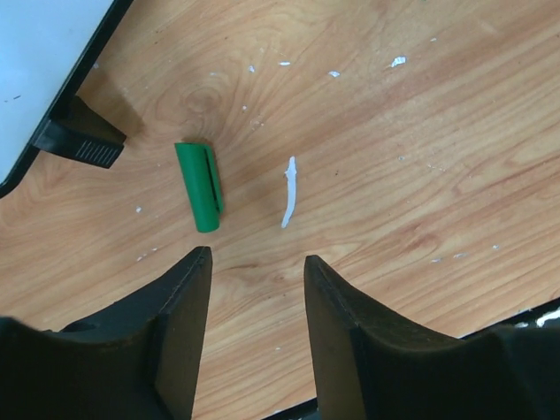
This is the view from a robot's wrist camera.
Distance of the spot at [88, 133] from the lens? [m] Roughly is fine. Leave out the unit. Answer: 0.14
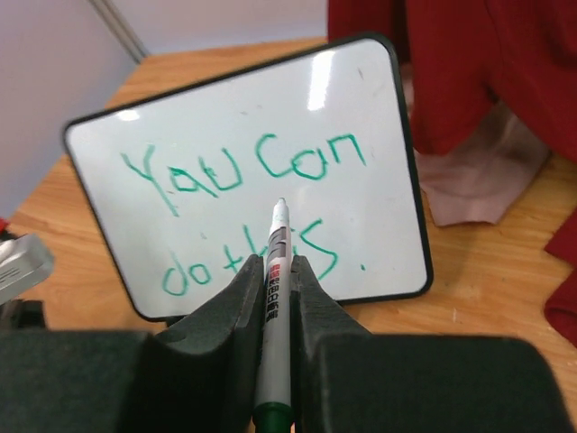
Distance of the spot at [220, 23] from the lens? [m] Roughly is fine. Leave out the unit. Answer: 0.75
